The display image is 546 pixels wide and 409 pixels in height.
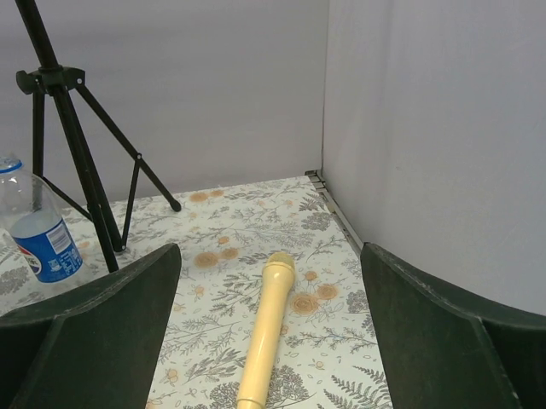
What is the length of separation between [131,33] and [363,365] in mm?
636

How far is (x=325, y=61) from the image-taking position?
679mm

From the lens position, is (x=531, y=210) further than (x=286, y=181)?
No

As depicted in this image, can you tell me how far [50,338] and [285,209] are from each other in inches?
24.14

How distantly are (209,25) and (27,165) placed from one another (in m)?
0.449

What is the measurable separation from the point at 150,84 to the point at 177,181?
0.210 metres

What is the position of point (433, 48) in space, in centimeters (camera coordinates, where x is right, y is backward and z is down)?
(18.2, -37.6, -18.1)

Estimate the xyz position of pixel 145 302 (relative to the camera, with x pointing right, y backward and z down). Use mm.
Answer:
(-42, -110, 31)

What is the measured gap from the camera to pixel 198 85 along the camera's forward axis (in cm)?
65.2

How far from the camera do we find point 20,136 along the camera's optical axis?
2.057ft

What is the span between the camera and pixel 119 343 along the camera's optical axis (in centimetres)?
9.3

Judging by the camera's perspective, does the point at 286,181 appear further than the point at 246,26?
Yes

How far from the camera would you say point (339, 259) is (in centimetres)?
54.7

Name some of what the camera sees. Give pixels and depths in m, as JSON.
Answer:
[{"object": "tan stick", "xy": [264, 342], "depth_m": 0.390}]

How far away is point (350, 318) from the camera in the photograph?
45.2cm

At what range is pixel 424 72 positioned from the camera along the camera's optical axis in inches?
15.65

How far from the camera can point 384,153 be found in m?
0.516

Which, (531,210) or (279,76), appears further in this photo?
(279,76)
